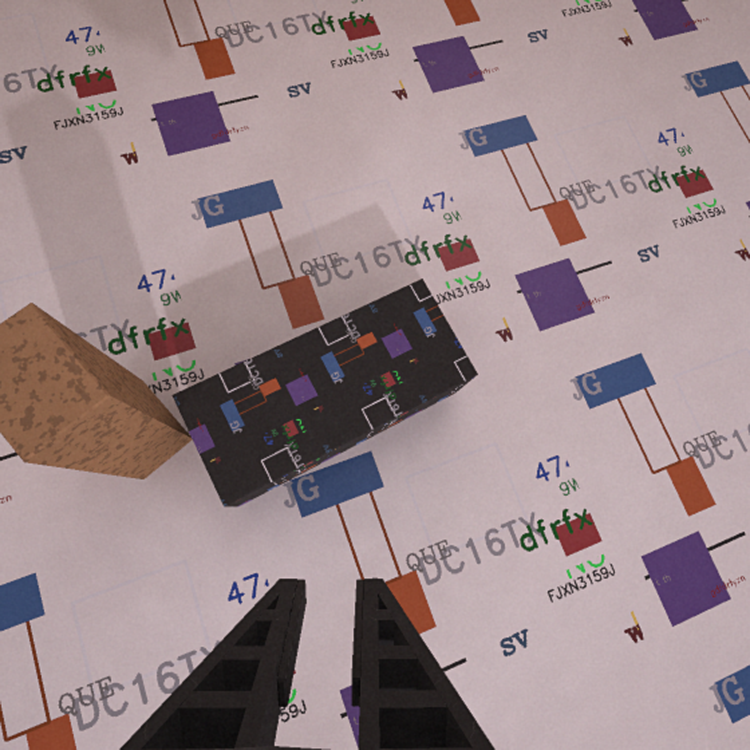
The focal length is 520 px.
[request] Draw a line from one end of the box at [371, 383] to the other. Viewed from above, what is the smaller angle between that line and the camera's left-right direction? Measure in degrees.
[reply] About 28 degrees.
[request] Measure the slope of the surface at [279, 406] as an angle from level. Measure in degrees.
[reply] About 0 degrees.
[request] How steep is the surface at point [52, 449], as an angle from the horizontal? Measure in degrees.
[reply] About 89 degrees.
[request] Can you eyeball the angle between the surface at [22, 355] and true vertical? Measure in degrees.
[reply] About 90 degrees.
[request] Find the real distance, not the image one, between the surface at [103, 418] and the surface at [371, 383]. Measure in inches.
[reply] About 5.4 inches.
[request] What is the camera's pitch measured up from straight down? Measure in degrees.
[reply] About 15 degrees.
